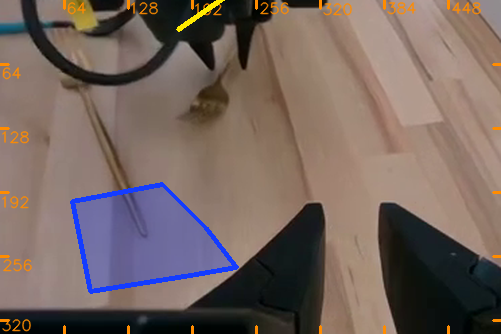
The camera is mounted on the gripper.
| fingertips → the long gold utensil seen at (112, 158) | 0.264 m |
